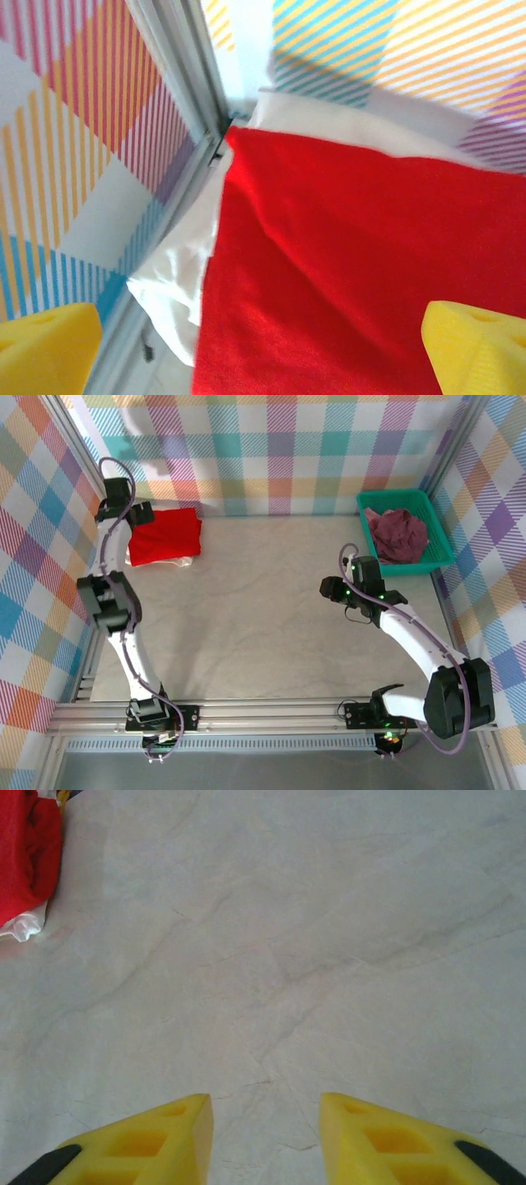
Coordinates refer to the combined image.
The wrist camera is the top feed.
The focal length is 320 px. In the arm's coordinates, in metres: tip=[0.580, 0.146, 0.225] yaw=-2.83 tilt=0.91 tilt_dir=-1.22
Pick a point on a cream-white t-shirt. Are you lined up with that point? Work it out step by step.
Cream-white t-shirt: pixel (176, 280)
Where the gripper would land if it went straight down: (271, 341)
Error right in the picture ~ -0.074 m
Error up in the picture ~ 0.045 m
Picture right, in the arm's axes = (cos(yaw), sin(yaw)) = (cos(-2.83), sin(-2.83)) = (-0.952, -0.307)
Picture up, in the arm's axes = (-sin(yaw), cos(yaw)) = (0.307, -0.952)
Move = error right * picture right + error up * picture up = -0.074 * (-0.952, -0.307) + 0.045 * (0.307, -0.952) = (0.084, -0.020) m
New position = tip + move = (0.580, 0.146) + (0.084, -0.020) = (0.664, 0.126) m
Distance to move = sqrt(0.084**2 + (-0.020)**2) = 0.086 m
Lined up (within 0.02 m)? 0.086 >= 0.02, so no
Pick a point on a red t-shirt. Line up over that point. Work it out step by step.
Red t-shirt: pixel (353, 247)
Where the gripper would land if it went straight down: (271, 341)
Error right in the picture ~ 0.059 m
Error up in the picture ~ 0.058 m
Picture right, in the arm's axes = (cos(yaw), sin(yaw)) = (cos(-2.83), sin(-2.83)) = (-0.952, -0.307)
Picture up, in the arm's axes = (-sin(yaw), cos(yaw)) = (0.307, -0.952)
Move = error right * picture right + error up * picture up = 0.059 * (-0.952, -0.307) + 0.058 * (0.307, -0.952) = (-0.038, -0.073) m
New position = tip + move = (0.580, 0.146) + (-0.038, -0.073) = (0.542, 0.073) m
Distance to move = sqrt((-0.038)**2 + (-0.073)**2) = 0.082 m
Already lined up (within 0.02 m)? 0.082 >= 0.02, so no
